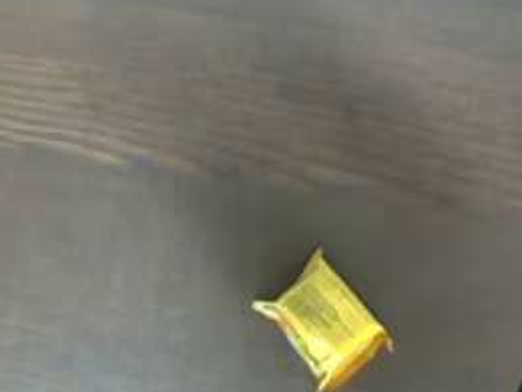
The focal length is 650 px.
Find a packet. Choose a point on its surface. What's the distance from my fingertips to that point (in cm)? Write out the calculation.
Where the fingertips would meet: at (205, 384), depth ~ 9.5 cm
Packet: at (320, 314), depth ~ 40.0 cm
Ahead = object depth - fingertip depth = 40.0 - 9.5 = 30.5 cm
Right of the fingertips ~ 6.8 cm
Down from the fingertips ~ 6.5 cm
Straight-line distance = sqrt(ahead**2 + right**2 + down**2) = sqrt(30.5**2 + 6.8**2 + 6.5**2) = 31.9 cm
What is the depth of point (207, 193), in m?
0.464
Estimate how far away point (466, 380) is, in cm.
41.1
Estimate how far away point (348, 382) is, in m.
0.409
